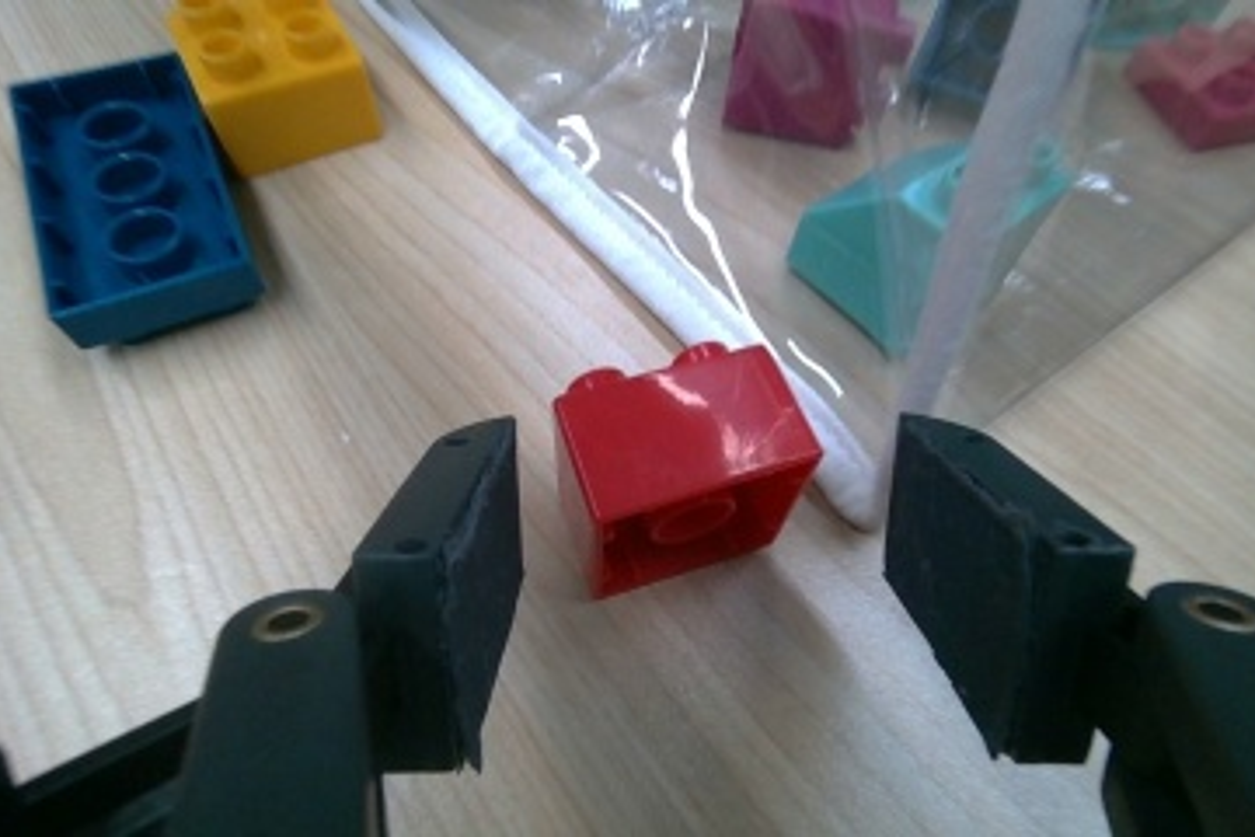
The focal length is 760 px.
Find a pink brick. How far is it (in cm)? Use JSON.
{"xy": [1232, 81], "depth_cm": 17.8}
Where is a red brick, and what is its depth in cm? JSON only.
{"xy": [685, 462], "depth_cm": 9.8}
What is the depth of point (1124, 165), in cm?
17.8
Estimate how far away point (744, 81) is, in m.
0.168
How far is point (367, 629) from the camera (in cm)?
6.6
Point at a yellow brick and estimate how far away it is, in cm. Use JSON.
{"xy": [273, 68], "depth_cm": 14.8}
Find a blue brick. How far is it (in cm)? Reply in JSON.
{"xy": [123, 193], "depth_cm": 14.4}
